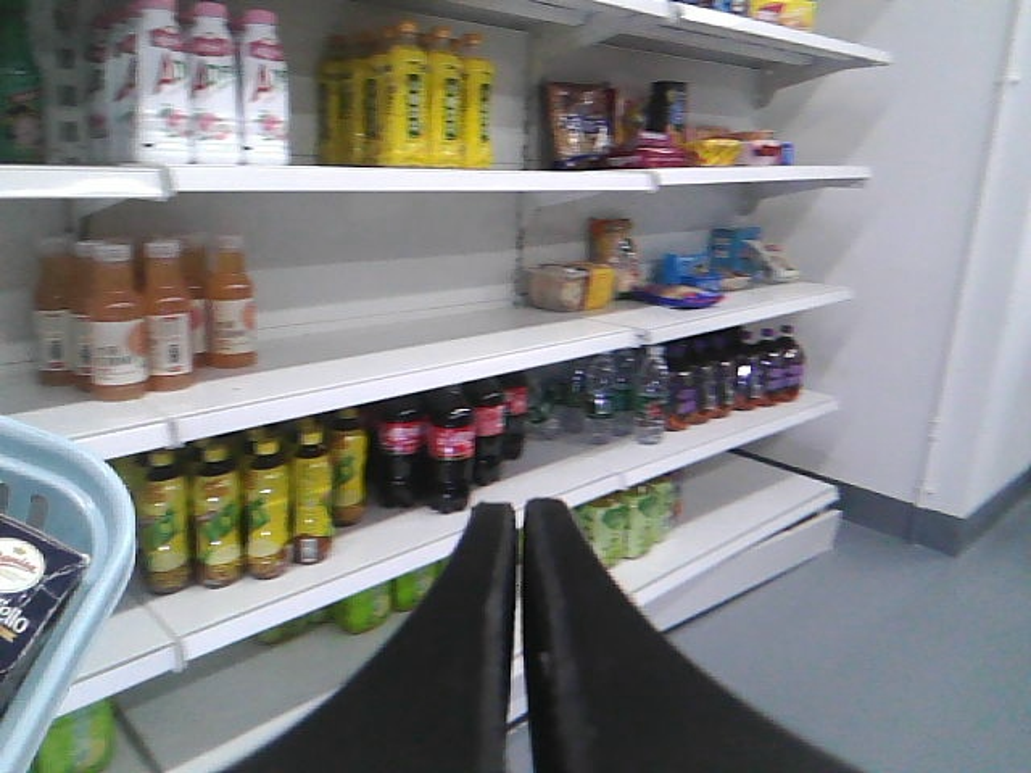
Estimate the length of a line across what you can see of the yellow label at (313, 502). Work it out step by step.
Actual size: about 11.8 cm
Endpoints: (313, 459), (313, 535)
Size in the image = 535 - 459 = 76 px
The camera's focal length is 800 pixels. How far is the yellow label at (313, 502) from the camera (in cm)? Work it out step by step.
Depth = focal length * actual size / size in the image = 800 * 11.8 / 76 = 124.2 cm
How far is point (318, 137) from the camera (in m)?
1.294
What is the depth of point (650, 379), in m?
1.775
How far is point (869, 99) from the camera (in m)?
2.277
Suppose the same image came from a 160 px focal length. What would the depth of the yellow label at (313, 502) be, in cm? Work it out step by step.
Depth = focal length * actual size / size in the image = 160 * 11.8 / 76 = 24.8 cm
